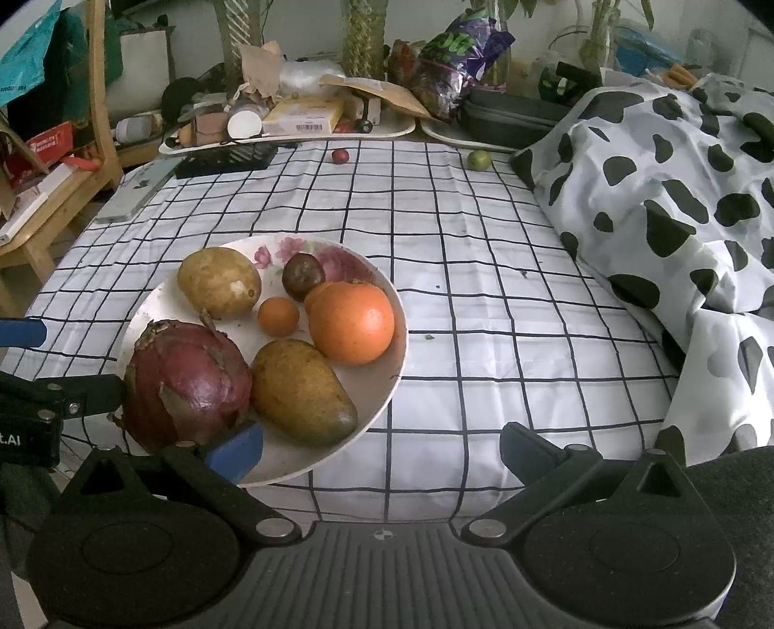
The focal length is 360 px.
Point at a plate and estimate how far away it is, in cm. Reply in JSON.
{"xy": [387, 387], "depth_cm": 19.7}
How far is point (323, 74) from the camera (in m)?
0.490
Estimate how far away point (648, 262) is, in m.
0.255
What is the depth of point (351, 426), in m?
0.182
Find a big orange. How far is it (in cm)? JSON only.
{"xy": [352, 323], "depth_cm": 20.0}
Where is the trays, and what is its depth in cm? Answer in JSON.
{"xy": [290, 138], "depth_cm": 44.7}
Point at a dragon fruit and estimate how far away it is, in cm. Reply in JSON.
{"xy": [186, 382], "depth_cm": 14.6}
